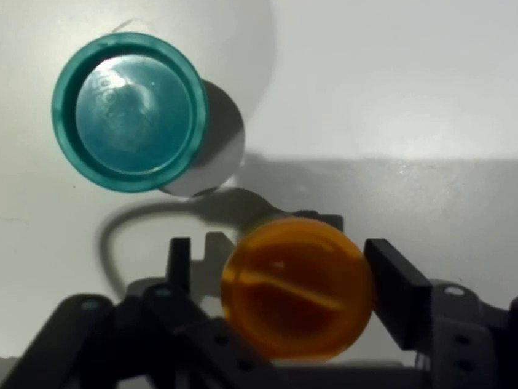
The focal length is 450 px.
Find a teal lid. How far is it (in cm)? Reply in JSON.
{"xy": [129, 100], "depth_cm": 14.8}
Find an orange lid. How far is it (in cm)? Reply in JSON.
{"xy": [296, 276], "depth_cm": 15.0}
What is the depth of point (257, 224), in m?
0.204
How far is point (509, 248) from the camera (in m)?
0.200
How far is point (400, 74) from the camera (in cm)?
18.9
